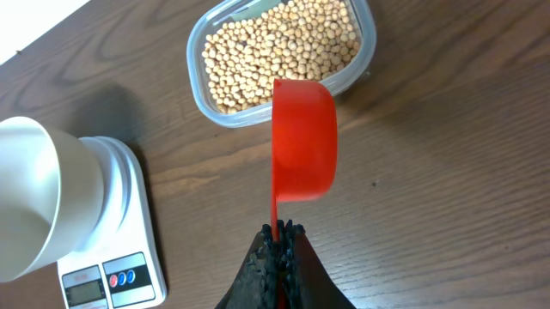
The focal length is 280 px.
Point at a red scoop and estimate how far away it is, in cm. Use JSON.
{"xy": [304, 137], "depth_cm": 9.9}
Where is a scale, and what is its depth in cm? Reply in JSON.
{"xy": [109, 271], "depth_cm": 32.8}
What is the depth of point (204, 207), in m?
0.316
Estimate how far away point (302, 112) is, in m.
0.102
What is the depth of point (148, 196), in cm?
34.7
